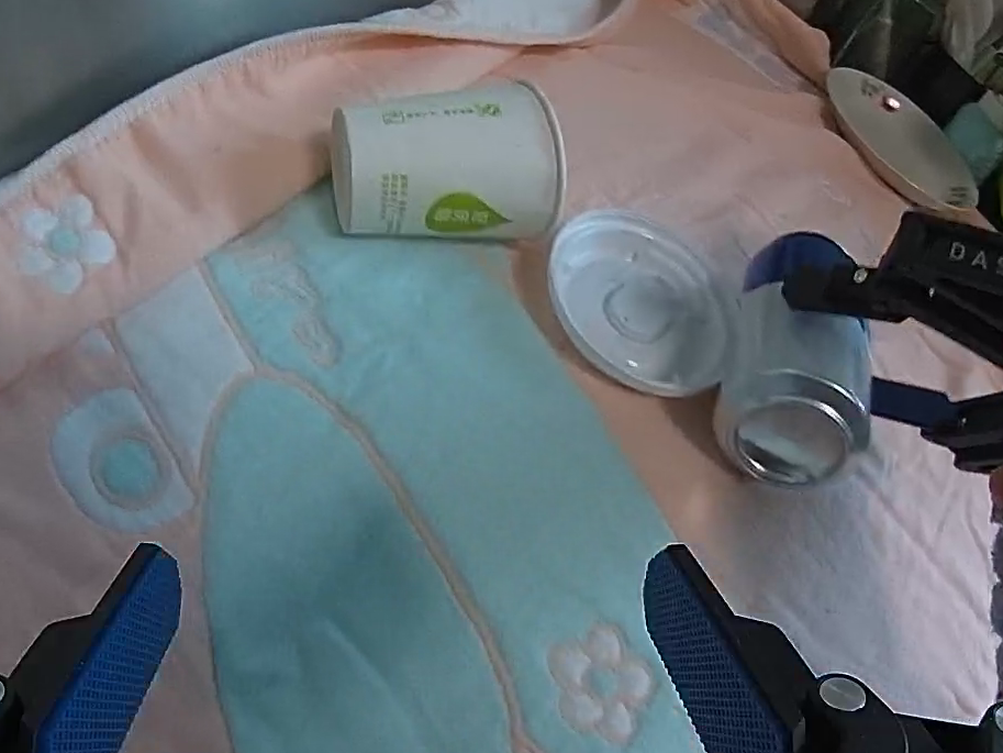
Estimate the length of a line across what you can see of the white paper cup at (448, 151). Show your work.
Actual size ≈ 6.0 cm
Edges: (448, 91), (448, 239)
Apparent size = 239 - 91 = 148 px
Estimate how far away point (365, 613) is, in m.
0.199
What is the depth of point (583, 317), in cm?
28.0
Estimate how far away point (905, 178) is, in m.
0.436
